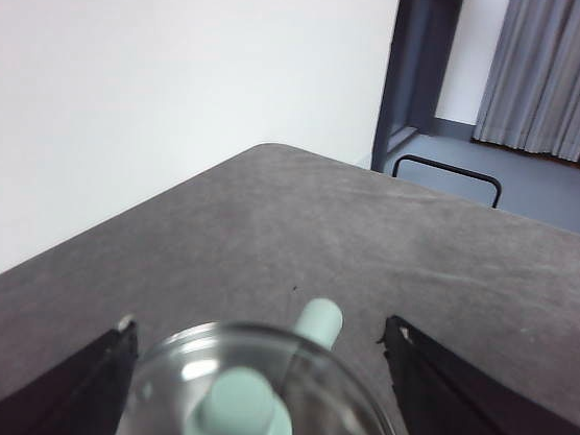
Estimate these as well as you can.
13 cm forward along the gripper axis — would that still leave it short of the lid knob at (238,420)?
no

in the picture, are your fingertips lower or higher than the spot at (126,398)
higher

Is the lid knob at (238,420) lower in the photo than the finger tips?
yes

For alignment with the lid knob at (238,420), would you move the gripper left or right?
left

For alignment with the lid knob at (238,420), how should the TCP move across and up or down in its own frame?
left by 1.1 cm, down by 7.7 cm

